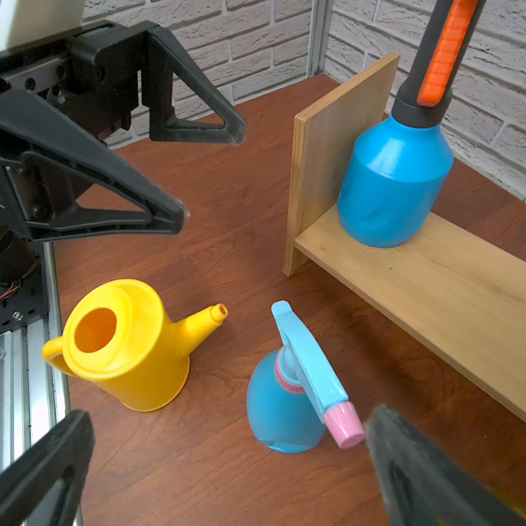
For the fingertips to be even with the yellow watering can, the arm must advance 0.138 m.
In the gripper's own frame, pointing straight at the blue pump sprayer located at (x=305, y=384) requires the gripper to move down.
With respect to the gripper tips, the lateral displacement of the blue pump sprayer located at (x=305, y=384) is 0.037 m right.
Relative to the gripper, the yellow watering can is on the left.
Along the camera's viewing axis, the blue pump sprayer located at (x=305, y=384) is 0.155 m out.
